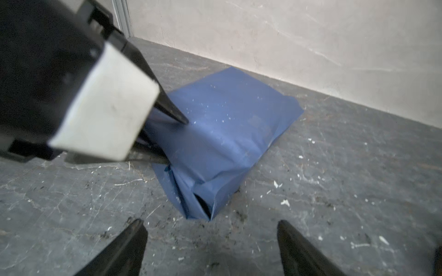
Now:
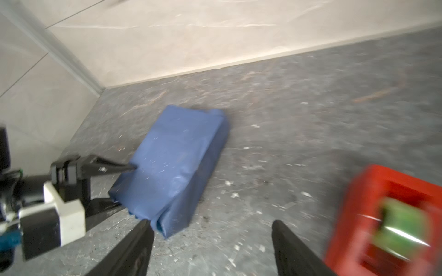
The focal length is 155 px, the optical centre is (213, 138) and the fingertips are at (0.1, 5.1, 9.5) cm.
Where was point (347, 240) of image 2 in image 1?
out of view
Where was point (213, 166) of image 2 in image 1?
[261, 156]
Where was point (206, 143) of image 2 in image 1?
[284, 125]
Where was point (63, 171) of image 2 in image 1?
[103, 29]
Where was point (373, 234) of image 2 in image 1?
out of view
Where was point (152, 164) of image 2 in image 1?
[203, 108]
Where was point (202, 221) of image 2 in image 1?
[234, 216]
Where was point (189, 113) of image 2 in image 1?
[257, 84]
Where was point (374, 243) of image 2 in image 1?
out of view
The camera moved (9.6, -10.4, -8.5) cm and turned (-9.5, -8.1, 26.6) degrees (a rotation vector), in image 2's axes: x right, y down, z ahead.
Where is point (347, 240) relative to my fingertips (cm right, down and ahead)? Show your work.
Same point in image 1: out of view, so can't triangulate
Depth ~ 16.0 cm
Right of the camera ~ 14.0 cm
Down from the camera ~ 9.9 cm
From the fingertips = (right, down, depth) - fingertips = (14.0, 9.9, 16.0) - (0.1, 5.1, 9.5) = (13.9, 4.8, 6.5) cm
Would the fingertips close on that exact spot? no
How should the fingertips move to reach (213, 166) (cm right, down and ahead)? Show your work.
Same point in image 1: (261, 156)
Lens distortion: small
With the camera's turn undone = (261, 156) rotated by (9.5, 8.1, -26.6) degrees = (283, 101)
Shift in x = 283 - 213 = 70 px
Pixels from centre = 283 - 213 = 70 px
Depth = (focal length * move right - pixels from centre * move ahead) / shift = (155 * 9.6 - 70 * (-8.5)) / 70 = (1488 - (-595)) / 70 = 2083 / 70 = 29.8 cm
Right of the camera ~ 0.0 cm
Down from the camera ~ 5.0 cm
From the fingertips = (right, down, depth) - fingertips = (0.0, 5.0, 29.8) - (0.1, 5.1, 9.5) = (-0.1, -0.1, 20.3) cm
Would the fingertips close on that exact spot? no
